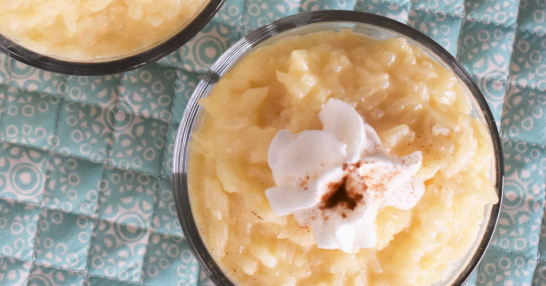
Q: What width must the gripper clear to close on the white cream garnish at (339, 178)?
[A] 2.8 cm
[B] 4.0 cm
A: B
